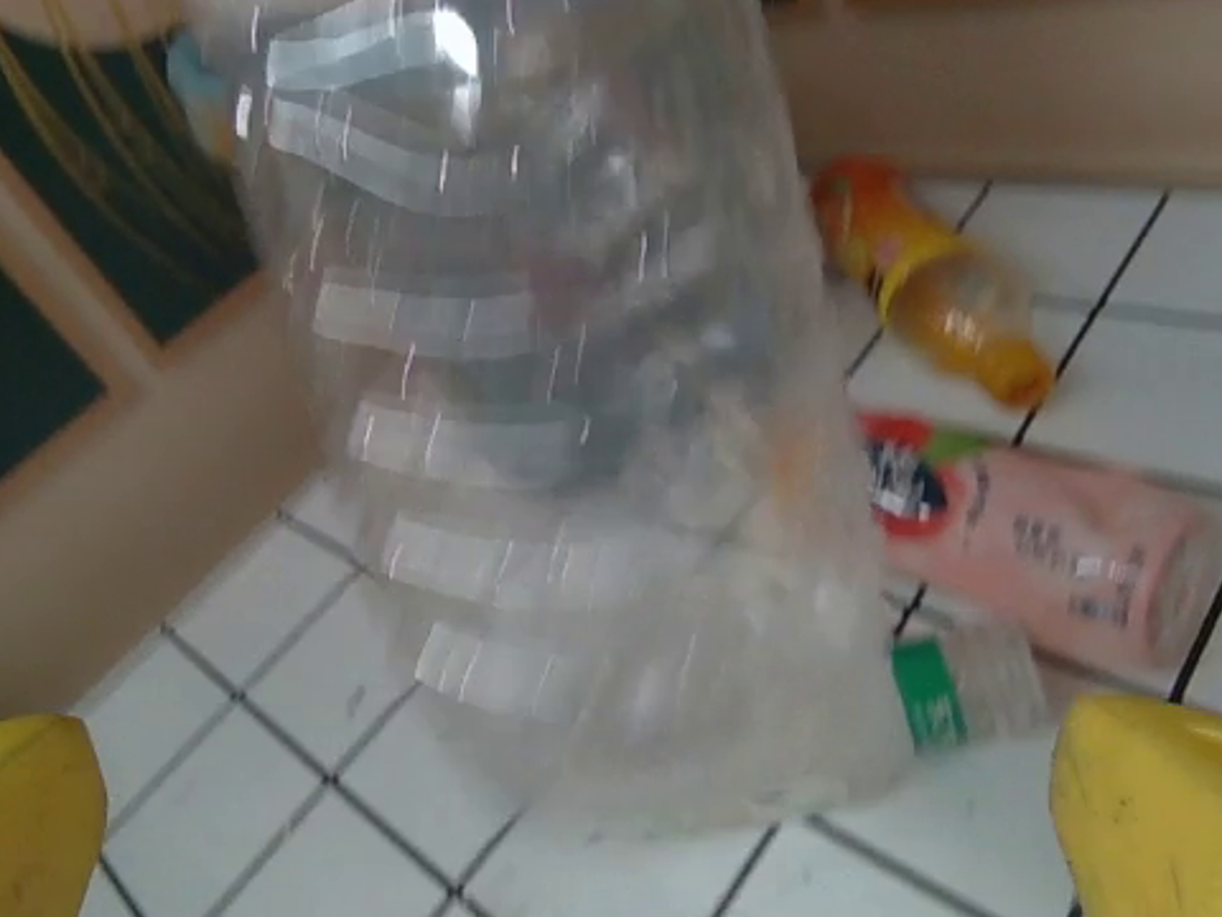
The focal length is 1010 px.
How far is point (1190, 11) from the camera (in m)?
0.515
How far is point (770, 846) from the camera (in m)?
0.371
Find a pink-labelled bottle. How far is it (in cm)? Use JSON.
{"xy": [1098, 559], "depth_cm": 33.5}
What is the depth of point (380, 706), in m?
0.507
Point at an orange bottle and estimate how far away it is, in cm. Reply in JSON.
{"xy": [945, 296], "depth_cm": 48.8}
